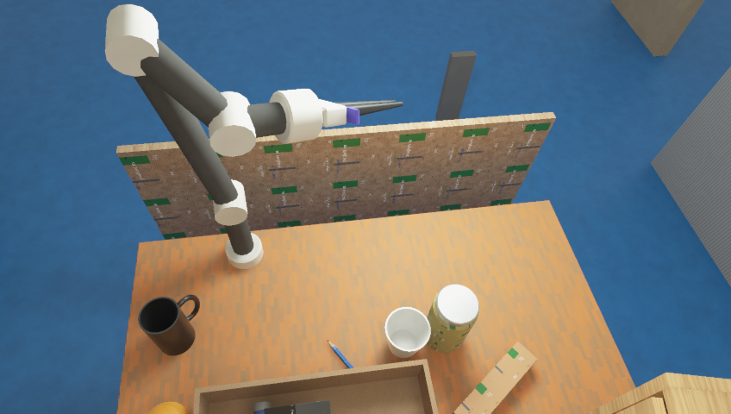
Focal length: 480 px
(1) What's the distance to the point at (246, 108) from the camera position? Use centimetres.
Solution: 62.5 centimeters
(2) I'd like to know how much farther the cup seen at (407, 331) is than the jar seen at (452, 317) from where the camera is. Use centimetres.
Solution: 13.3 centimeters
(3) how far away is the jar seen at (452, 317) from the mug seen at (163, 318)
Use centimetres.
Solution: 54.0 centimeters
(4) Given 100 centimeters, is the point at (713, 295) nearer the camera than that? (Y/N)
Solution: N
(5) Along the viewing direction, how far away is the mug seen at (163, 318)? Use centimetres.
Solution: 90.5 centimeters
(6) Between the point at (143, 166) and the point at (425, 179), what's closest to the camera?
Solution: The point at (143, 166)
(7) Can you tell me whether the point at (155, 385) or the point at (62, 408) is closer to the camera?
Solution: The point at (155, 385)
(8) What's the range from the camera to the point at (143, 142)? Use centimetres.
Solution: 212.2 centimeters
